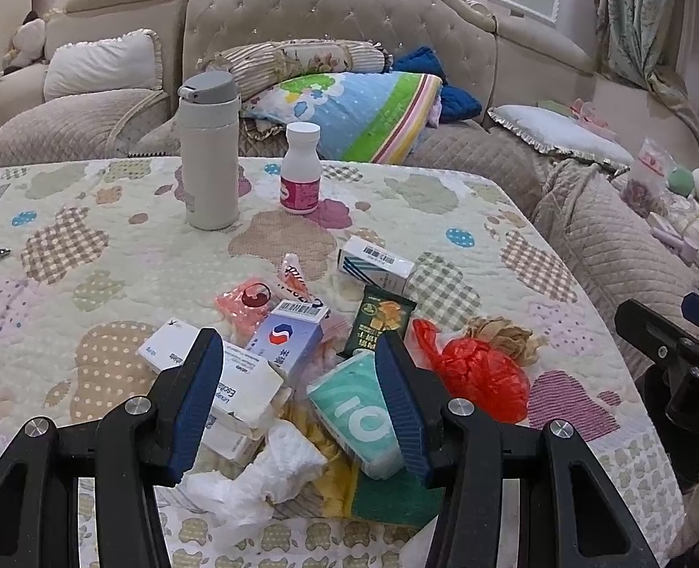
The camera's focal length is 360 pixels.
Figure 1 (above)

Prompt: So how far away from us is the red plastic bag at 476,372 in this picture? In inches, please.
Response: Approximately 9.6 in

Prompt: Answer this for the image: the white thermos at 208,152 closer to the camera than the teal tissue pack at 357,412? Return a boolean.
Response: False

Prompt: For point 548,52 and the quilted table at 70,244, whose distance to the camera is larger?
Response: Point 548,52

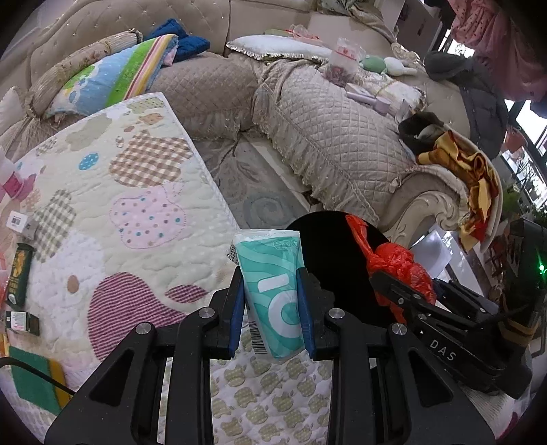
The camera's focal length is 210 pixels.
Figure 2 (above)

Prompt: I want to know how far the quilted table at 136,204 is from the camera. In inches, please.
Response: Approximately 8.4 in

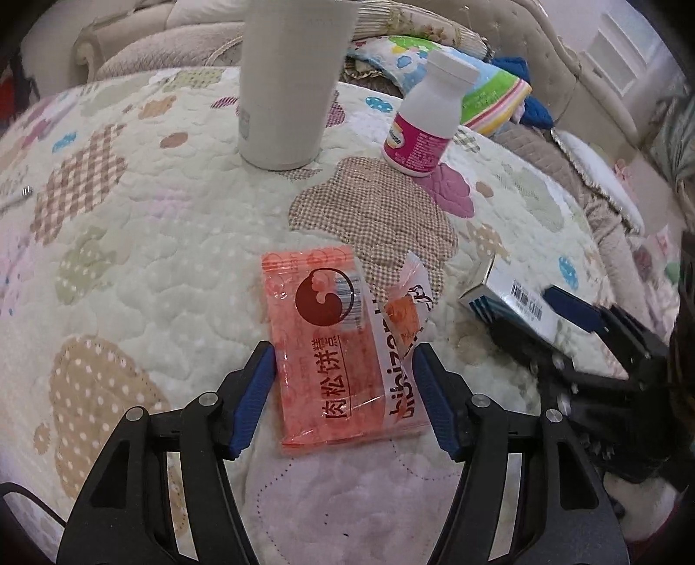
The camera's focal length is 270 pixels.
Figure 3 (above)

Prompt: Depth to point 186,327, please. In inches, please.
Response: Approximately 4.6 in

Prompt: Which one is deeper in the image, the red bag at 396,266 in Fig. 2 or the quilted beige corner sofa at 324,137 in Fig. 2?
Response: The quilted beige corner sofa

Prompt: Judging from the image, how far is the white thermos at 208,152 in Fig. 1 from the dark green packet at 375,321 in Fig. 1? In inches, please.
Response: Approximately 9.0 in

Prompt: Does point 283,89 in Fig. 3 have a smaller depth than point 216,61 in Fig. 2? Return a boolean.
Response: True

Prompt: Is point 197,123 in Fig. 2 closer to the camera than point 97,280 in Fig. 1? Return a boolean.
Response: False

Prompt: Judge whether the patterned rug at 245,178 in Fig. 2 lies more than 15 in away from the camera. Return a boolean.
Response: True

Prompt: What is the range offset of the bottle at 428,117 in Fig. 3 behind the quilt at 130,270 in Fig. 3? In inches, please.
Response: Approximately 1.6 in

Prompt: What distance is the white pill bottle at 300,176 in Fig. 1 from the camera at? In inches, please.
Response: Approximately 15.8 in

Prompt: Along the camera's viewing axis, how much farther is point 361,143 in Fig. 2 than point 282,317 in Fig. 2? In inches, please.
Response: Approximately 20.4 in

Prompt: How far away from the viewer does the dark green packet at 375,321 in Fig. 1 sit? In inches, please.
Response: Approximately 12.1 in

